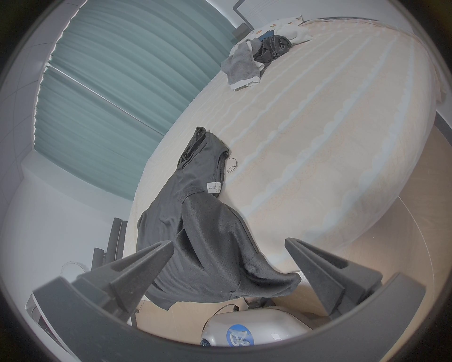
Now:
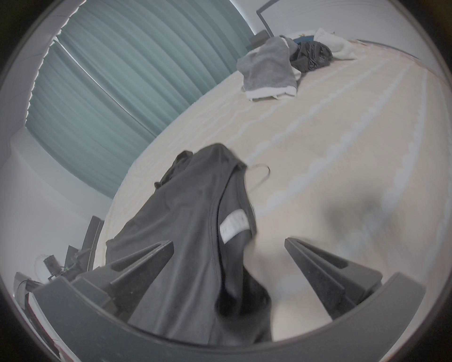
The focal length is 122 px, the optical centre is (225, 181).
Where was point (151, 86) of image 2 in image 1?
[152, 91]
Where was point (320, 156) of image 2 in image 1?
[262, 109]
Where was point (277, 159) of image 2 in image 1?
[244, 117]
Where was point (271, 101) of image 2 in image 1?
[245, 88]
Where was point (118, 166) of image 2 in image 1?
[132, 168]
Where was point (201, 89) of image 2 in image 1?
[197, 86]
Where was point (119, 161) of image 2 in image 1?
[133, 163]
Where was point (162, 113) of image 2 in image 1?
[166, 113]
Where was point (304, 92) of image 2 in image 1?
[264, 78]
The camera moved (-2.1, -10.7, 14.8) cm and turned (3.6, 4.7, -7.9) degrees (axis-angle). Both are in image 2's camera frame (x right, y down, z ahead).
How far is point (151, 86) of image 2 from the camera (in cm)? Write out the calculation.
Same point in image 1: (152, 91)
Lens distortion: too large to triangulate
Estimated depth ≈ 100.2 cm
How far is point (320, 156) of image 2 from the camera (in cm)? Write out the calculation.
Same point in image 1: (262, 109)
Lens distortion: too large to triangulate
Estimated depth ≈ 11.2 cm
